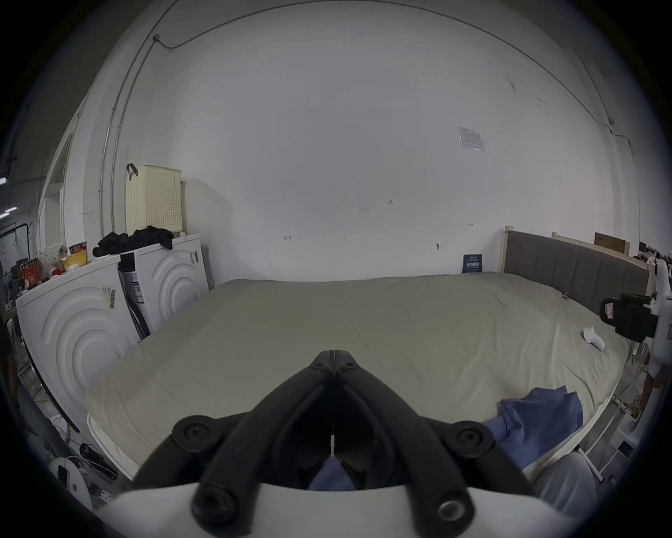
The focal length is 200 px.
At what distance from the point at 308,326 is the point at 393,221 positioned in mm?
839

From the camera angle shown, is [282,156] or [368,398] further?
[282,156]

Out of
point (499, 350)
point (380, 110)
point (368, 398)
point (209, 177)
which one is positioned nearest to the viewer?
point (368, 398)

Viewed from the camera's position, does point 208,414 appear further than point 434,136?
No

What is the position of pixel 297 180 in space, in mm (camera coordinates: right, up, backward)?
(-238, 546, -1127)

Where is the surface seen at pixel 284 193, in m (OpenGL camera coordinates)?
(-0.321, 0.471, -1.148)

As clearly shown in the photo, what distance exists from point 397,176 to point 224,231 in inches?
46.91

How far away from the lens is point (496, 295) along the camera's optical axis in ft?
2.537

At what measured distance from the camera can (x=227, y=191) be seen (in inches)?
45.00

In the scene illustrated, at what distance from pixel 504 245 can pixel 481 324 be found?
39.28 inches

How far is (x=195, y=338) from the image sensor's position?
56.1 centimetres

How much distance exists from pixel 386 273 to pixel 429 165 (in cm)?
77.1

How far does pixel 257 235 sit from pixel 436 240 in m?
1.178

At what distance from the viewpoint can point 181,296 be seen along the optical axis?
894mm

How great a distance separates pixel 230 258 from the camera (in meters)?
1.258

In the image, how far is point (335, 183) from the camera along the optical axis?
44.41 inches

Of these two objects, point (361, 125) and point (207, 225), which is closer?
point (361, 125)

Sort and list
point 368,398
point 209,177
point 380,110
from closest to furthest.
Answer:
point 368,398 → point 380,110 → point 209,177

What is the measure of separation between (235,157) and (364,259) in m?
1.112

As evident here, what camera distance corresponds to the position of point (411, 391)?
0.366 m

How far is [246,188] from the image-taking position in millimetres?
1139

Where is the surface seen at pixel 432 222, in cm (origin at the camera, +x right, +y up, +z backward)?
(61.7, 30.5, -116.7)

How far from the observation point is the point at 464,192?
43.49 inches
